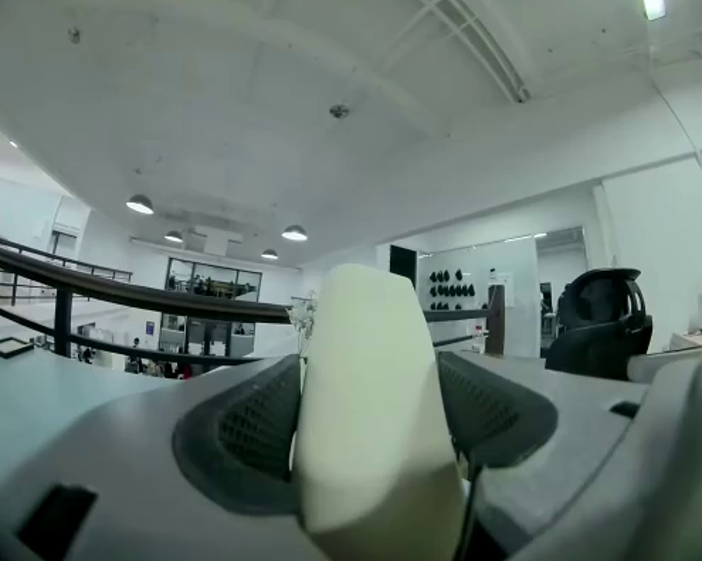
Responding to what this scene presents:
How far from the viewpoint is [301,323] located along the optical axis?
58.9 centimetres

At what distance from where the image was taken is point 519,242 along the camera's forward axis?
10.539 ft

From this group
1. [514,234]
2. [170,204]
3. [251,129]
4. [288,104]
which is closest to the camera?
[288,104]

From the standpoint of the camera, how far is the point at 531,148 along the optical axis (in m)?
1.520

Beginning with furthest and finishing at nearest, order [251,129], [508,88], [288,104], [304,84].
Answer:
[251,129] > [288,104] > [304,84] > [508,88]

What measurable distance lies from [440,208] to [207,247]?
556.3 centimetres

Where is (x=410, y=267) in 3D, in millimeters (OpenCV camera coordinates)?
(1350, -294, 4707)

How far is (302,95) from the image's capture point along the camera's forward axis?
6.679 feet

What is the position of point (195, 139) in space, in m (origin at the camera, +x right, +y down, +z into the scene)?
(-2.594, -2.195, 2.599)

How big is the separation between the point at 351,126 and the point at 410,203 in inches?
56.12

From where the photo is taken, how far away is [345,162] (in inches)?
129.54

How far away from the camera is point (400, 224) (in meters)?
3.114

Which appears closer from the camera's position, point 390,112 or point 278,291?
point 390,112

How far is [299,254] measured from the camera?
6.270 m

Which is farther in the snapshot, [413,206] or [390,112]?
[413,206]

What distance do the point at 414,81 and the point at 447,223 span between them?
72.51 inches

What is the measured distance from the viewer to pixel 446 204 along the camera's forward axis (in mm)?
2459

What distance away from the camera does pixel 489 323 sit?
6.328 feet

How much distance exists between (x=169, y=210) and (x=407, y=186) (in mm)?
5878

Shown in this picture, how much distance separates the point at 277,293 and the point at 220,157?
156.59 inches

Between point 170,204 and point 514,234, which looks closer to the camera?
point 514,234

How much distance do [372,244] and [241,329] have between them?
5.506m

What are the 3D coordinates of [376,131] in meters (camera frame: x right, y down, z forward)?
(0.347, -2.150, 2.604)
